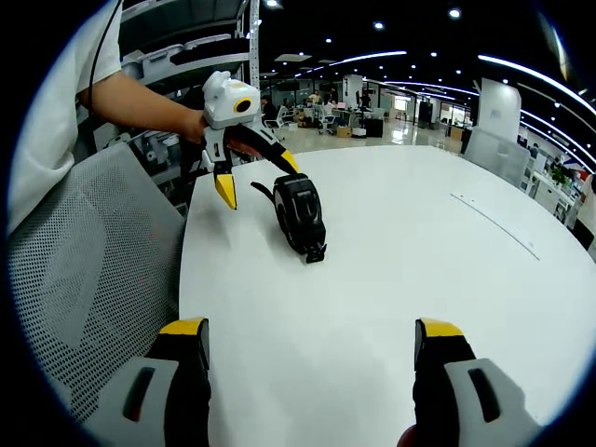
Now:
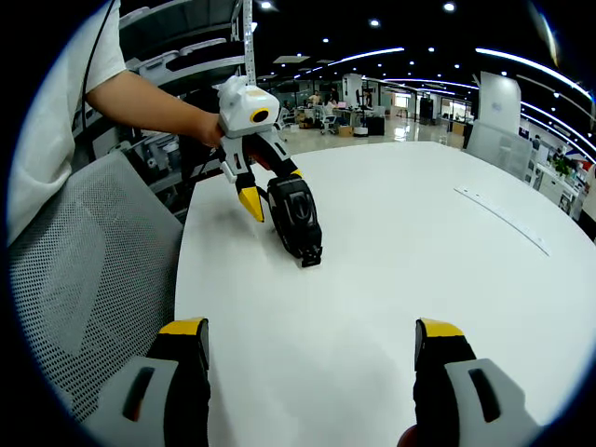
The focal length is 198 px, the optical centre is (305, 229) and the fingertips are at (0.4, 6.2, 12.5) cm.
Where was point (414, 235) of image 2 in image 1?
[412, 236]
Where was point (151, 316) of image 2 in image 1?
[151, 311]
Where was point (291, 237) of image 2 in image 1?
[297, 233]
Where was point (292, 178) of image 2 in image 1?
[299, 177]
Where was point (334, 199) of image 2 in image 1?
[336, 199]
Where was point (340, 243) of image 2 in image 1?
[342, 242]
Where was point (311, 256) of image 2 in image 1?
[316, 252]
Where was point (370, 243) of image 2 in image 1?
[370, 242]
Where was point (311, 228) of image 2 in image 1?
[316, 226]
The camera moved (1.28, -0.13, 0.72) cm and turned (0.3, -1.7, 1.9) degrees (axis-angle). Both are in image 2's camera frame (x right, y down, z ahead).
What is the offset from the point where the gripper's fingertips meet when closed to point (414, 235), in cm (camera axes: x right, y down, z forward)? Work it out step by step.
Match in image 1: (412, 236)
Lens distortion: too large to triangulate
Depth ≈ 25.4 cm
Right of the camera ≈ 15.6 cm
Down from the camera ≈ 0.8 cm
From the fingertips = (right, down, depth) - fingertips = (15.6, 0.8, 25.4) - (0.4, 6.2, 12.5) = (15.2, -5.4, 12.9) cm
Would the fingertips close on that exact spot? no
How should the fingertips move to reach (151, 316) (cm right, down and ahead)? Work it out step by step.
Match in image 1: (151, 311)
Lens distortion: too large to triangulate
Depth ≈ 16.1 cm
Right of the camera ≈ -18.0 cm
Down from the camera ≈ 10.1 cm
From the fingertips = (right, down, depth) - fingertips = (-18.0, 10.1, 16.1) - (0.4, 6.2, 12.5) = (-18.4, 3.9, 3.6) cm
Would the fingertips close on that exact spot? no
